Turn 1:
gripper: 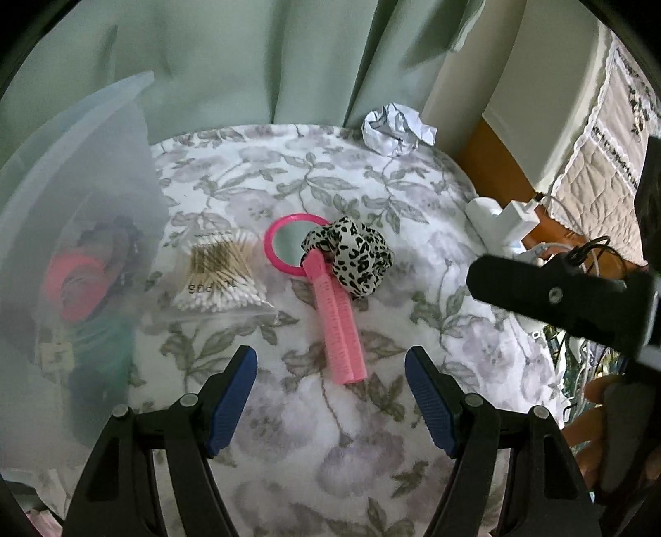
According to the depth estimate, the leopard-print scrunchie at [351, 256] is 170 mm from the camera.
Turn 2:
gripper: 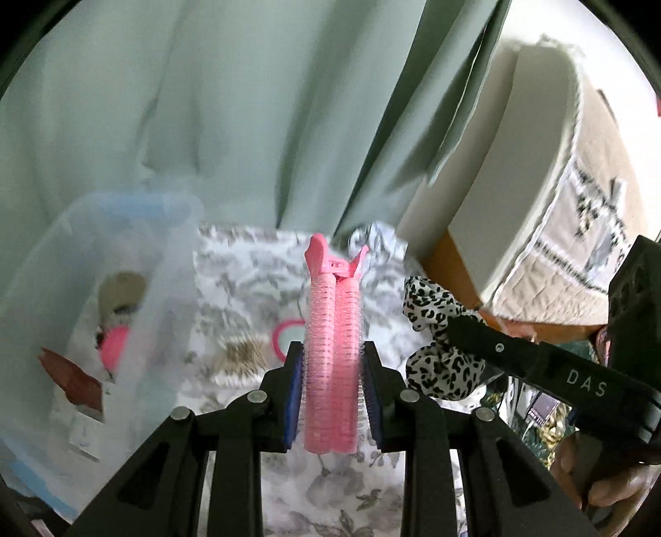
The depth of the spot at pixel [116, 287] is 224 mm.
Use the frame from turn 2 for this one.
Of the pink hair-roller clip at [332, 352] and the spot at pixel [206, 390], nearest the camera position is the pink hair-roller clip at [332, 352].
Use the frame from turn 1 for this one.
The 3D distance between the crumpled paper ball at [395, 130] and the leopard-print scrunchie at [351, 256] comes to 228 mm.
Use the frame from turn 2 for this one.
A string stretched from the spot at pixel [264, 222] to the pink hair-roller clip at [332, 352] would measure 398 mm.
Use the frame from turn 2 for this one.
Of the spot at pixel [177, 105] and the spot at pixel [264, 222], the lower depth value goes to the spot at pixel [177, 105].
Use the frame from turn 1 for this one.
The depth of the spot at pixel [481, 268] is 85 mm.
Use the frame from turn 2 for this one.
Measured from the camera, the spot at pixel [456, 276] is 433 mm away.
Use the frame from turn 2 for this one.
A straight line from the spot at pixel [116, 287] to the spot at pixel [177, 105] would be 270 mm long.
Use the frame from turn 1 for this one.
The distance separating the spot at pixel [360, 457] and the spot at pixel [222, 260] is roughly 182 mm.
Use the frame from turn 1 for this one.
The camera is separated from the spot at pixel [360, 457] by 149 mm.
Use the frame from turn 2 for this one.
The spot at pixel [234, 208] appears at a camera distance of 422 mm.
